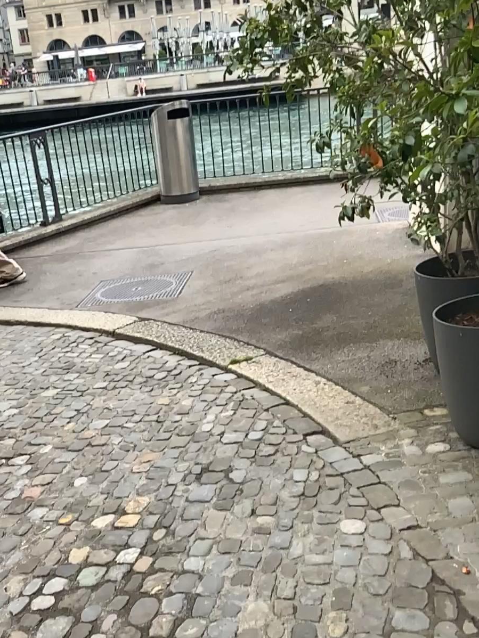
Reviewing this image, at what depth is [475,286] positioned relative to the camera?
12.6 ft

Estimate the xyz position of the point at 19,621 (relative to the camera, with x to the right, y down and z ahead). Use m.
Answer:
(-0.68, 0.93, 2.53)

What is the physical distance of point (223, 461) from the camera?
3536mm

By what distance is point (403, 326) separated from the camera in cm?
497

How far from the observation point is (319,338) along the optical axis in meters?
5.00

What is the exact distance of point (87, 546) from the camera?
295cm

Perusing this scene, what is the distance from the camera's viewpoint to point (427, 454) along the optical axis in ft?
11.2

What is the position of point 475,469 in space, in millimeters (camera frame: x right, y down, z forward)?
(904, 581, 3262)

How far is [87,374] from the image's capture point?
488 cm

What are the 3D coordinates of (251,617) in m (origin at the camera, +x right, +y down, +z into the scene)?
(0.04, 0.88, 2.45)

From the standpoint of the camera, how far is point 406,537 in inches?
111

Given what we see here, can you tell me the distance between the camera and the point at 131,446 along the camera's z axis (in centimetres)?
380
